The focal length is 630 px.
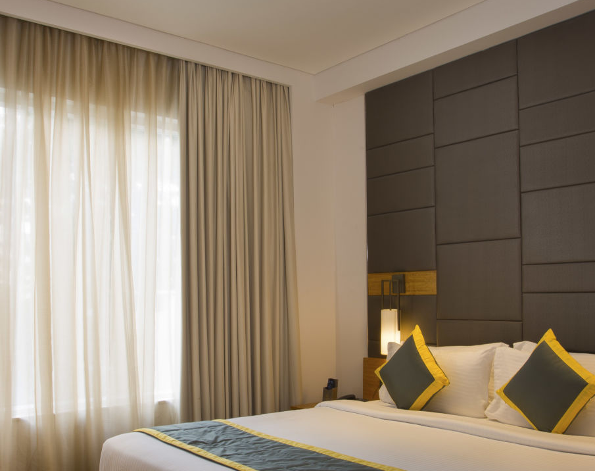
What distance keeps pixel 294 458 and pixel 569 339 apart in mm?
1830

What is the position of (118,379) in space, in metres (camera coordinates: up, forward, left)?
(-0.90, 3.83, 1.12)

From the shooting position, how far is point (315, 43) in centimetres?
445

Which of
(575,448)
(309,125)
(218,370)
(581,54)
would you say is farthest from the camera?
(309,125)

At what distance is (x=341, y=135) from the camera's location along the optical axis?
509 centimetres

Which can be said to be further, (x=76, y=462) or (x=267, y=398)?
(x=267, y=398)

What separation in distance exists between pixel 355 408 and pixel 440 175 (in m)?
1.66

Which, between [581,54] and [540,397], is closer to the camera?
[540,397]

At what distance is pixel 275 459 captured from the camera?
96.5 inches

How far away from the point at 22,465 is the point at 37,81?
2.23 meters

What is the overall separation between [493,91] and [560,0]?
634mm

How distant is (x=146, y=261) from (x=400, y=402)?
6.03 feet

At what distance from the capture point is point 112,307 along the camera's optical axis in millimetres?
3856

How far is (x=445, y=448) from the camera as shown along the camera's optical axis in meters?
2.65

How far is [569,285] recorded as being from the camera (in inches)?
138

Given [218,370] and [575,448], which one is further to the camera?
[218,370]

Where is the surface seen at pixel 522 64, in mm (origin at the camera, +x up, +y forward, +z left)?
(1001, 3851, -1331)

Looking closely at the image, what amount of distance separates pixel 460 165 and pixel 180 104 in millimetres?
1901

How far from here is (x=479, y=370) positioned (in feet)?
11.3

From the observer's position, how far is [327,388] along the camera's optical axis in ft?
15.1

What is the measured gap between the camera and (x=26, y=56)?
3759 millimetres

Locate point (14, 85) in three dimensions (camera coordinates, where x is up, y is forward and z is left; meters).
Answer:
(0.85, 3.67, 1.62)

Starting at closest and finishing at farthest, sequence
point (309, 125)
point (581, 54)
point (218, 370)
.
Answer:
1. point (581, 54)
2. point (218, 370)
3. point (309, 125)
